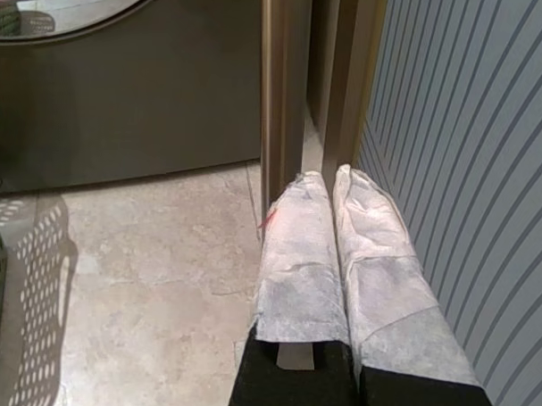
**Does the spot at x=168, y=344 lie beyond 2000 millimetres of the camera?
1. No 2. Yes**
1

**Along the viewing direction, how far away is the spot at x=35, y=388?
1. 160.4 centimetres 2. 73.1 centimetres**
2

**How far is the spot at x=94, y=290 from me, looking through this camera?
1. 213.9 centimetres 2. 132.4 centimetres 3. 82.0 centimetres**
3

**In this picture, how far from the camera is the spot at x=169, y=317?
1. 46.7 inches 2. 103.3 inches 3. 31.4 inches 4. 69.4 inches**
3

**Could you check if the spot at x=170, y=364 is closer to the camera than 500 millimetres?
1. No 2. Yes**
1

